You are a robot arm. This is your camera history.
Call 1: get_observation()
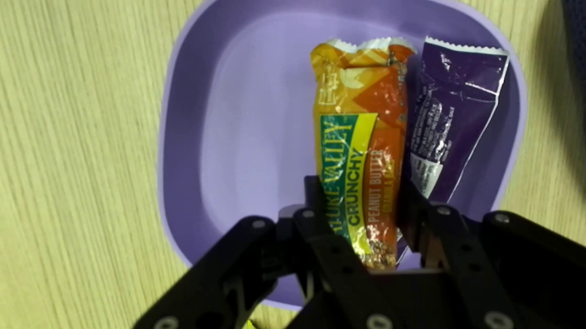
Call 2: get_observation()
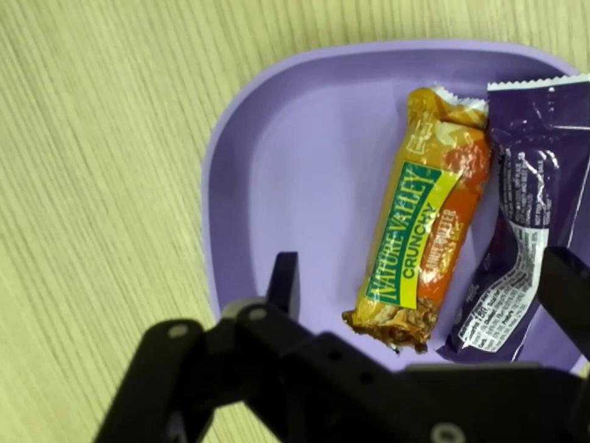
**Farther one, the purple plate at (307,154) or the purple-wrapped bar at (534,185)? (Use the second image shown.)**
purple plate

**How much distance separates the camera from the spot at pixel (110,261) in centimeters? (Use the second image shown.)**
24.9

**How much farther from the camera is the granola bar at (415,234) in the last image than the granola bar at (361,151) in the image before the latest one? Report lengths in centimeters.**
5.1

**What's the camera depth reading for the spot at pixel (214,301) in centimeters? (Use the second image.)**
21.4

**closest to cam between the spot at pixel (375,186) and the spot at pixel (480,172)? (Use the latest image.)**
spot at pixel (480,172)

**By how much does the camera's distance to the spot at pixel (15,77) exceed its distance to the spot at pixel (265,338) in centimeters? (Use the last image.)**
12.2

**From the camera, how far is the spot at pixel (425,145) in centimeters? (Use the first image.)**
16.8

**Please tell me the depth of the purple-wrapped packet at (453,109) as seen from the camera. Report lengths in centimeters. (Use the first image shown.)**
16.1

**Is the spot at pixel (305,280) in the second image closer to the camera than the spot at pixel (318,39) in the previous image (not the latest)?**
no

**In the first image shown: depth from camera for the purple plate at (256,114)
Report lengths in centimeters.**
19.9

